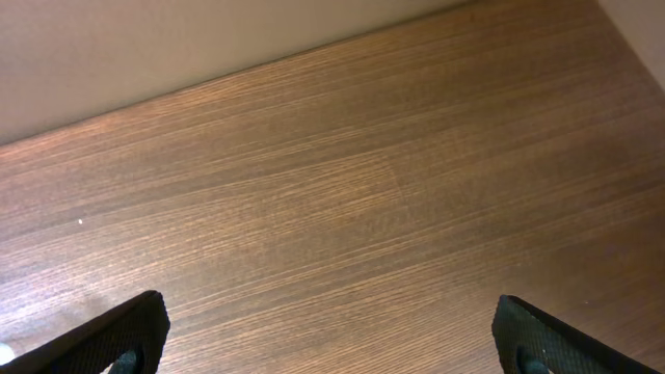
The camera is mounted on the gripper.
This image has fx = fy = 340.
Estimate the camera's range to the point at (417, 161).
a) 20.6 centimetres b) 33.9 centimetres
b)
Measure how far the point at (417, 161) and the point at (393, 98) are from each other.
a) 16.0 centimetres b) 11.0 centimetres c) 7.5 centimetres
c)
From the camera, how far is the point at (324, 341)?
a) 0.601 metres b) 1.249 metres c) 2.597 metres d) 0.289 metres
d)
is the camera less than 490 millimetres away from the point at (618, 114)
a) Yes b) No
a)
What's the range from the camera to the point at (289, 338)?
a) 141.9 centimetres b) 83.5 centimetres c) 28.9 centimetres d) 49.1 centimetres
c)
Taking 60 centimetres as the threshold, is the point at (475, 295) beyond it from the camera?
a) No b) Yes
a)
